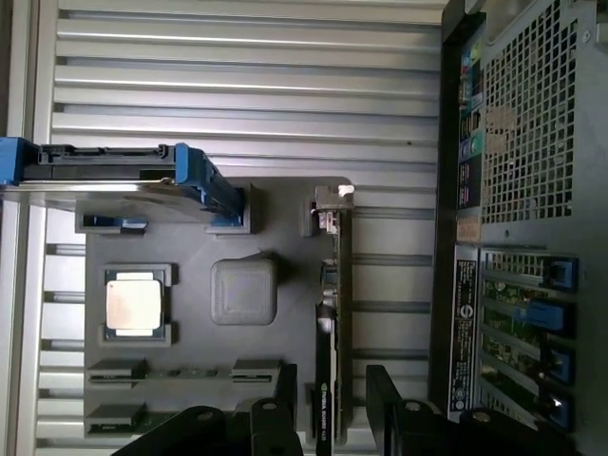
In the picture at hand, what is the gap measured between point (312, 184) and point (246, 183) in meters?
0.063

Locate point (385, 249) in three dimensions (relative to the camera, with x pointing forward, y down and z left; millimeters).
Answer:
(317, 14, -69)

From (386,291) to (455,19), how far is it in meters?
0.217

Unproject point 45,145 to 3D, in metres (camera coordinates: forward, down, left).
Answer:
(0.158, -0.037, 0.110)

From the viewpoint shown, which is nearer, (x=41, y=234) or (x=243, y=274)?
(x=243, y=274)

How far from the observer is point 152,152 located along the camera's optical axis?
0.158 m

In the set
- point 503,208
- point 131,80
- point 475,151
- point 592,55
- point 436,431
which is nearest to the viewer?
point 436,431

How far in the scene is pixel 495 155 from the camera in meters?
0.244

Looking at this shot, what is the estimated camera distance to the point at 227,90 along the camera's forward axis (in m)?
0.319

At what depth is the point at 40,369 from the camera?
309 millimetres

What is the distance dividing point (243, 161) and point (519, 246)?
214 mm

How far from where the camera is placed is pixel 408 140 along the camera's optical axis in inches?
12.60

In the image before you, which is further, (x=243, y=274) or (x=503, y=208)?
(x=503, y=208)

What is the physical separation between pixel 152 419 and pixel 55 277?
0.142 meters

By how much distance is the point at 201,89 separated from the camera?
0.318 metres

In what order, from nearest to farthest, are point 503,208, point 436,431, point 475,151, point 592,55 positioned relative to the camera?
point 436,431 → point 592,55 → point 503,208 → point 475,151

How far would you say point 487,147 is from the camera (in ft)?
0.828

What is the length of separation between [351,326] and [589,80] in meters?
0.227

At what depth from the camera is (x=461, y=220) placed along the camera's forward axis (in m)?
0.287

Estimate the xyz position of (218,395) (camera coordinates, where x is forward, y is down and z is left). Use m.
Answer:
(0.299, 0.131, 0.068)

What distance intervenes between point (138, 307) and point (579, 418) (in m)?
0.281

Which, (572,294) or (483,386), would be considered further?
(483,386)

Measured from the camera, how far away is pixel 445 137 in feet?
0.984
